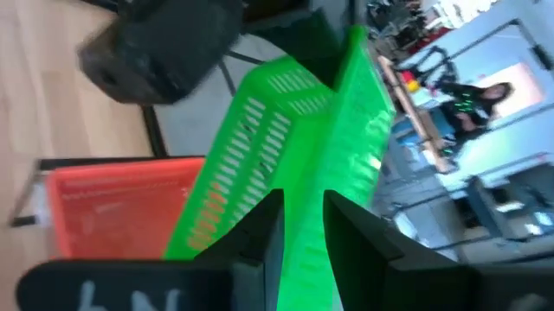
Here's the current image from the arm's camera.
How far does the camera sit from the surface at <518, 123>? 2.7 metres
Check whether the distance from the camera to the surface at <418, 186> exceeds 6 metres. No
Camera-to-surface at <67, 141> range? 0.4 metres
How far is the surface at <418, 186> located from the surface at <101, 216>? 2.9 metres
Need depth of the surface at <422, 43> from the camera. 3.0 metres
